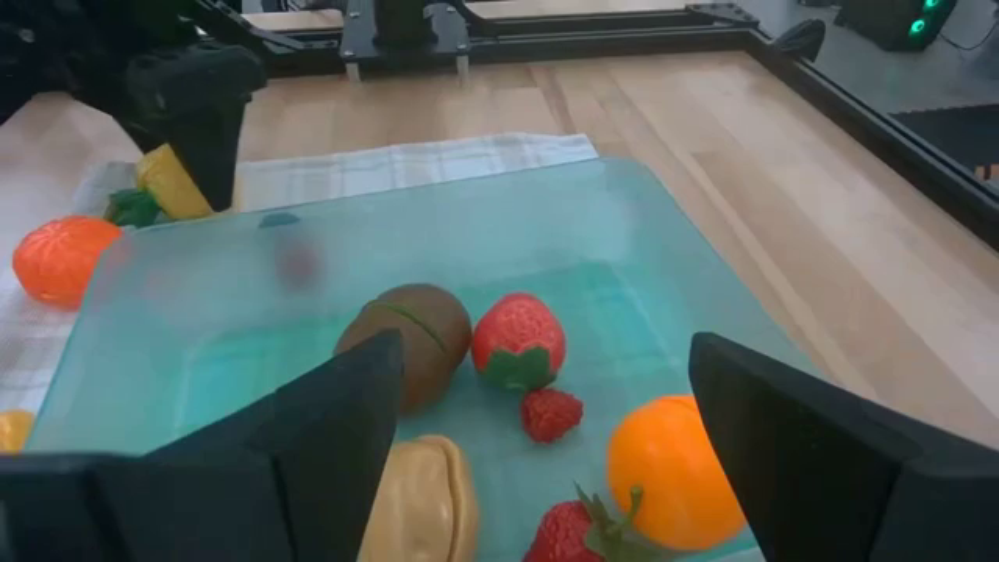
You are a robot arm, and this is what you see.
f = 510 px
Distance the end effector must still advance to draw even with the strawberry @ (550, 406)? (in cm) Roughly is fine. Estimated 9 cm.
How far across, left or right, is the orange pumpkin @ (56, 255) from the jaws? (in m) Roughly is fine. About 0.24 m left, I think.
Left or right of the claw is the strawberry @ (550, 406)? The strawberry @ (550, 406)? right.
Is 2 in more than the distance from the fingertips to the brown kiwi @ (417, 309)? no
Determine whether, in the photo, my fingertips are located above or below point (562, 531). The fingertips appear above point (562, 531) in the photo.
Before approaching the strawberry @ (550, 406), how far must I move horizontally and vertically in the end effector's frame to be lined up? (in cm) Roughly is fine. The gripper should go 1 cm right and 7 cm down.
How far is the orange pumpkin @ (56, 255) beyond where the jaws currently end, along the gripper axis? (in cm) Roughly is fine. Around 15 cm forward.
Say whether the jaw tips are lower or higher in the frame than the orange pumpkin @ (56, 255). In the frame, the jaw tips appear lower than the orange pumpkin @ (56, 255).
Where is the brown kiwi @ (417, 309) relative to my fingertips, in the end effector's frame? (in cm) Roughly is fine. Using the gripper's own axes, the move from the fingertips to the brown kiwi @ (417, 309) is 5 cm left, 3 cm down and 11 cm forward.
